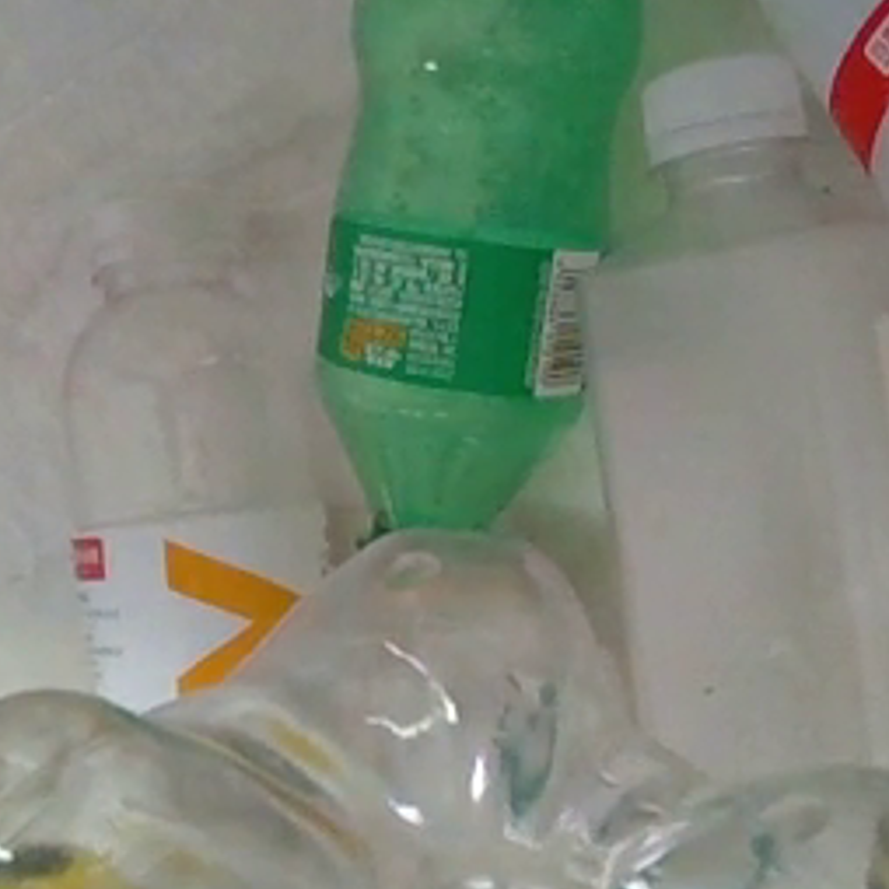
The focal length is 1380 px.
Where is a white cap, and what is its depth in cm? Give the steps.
Position in the image: (747, 96)
Opposite edges: (644, 121), (799, 89)
Apparent size = sqrt((799 - 644)**2 + (121 - 89)**2) = 158 px
True size ~ 2.9 cm
Depth = focal length * true size / apparent size = 1380 * 2.9 / 158 = 25.3 cm
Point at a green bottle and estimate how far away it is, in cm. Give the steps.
Position in the image: (498, 26)
Opposite edges: (336, 205), (604, 234)
Apparent size = sqrt((604 - 336)**2 + (234 - 205)**2) = 270 px
True size ~ 5.7 cm
Depth = focal length * true size / apparent size = 1380 * 5.7 / 270 = 29.1 cm
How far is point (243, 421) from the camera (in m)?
0.354
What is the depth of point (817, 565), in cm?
24.0
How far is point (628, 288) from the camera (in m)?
0.256
